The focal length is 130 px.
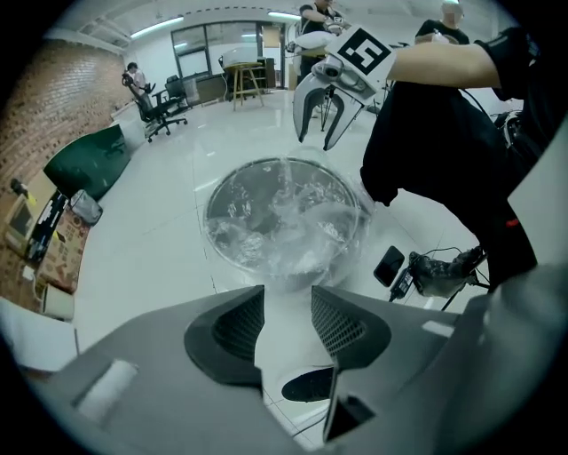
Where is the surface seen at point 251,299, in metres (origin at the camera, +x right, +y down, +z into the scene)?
(-0.022, 0.049, 0.078)

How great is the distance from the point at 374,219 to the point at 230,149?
1.032 metres

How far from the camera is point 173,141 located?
112.1 cm

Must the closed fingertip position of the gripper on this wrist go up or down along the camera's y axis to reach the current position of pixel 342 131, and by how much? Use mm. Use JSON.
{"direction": "up", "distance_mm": 208}

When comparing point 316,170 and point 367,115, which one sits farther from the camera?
point 367,115

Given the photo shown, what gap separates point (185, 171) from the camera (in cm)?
75.3

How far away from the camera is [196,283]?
1.292 feet

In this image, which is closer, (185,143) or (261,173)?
(261,173)

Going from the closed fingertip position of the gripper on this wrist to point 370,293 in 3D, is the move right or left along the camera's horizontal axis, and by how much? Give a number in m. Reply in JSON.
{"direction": "right", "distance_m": 0.283}

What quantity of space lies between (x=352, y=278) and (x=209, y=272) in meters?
0.503

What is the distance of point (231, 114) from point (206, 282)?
219.9cm

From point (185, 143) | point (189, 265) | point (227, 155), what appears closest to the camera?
point (189, 265)

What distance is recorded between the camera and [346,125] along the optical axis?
183mm

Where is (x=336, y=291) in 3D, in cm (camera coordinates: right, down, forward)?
(3.6, 4.8, 8.5)

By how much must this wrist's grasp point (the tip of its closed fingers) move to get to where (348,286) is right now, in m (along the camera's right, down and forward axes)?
(0.203, 0.161, 0.296)

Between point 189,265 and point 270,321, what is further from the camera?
point 189,265

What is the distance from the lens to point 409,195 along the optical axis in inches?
25.67

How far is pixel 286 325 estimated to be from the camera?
342 millimetres

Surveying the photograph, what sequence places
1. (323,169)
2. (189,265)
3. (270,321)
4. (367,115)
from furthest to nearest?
(367,115) → (189,265) → (270,321) → (323,169)

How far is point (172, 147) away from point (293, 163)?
1.559 meters

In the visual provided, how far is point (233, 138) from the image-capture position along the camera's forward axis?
101.2 centimetres

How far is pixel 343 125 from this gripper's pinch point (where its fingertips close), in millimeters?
244

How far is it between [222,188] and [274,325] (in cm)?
39.3

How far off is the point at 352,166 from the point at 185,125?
2357 millimetres

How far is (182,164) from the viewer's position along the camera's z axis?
808 millimetres

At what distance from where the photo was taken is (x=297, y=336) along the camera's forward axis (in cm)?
32.4

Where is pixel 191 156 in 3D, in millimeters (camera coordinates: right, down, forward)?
(-746, -525, 865)
